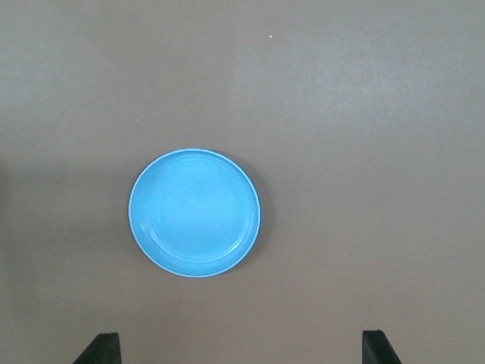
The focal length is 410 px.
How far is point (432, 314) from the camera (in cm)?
65.4
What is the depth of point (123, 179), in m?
0.632
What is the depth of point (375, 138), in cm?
61.2
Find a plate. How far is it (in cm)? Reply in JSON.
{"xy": [194, 203], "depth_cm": 62.6}
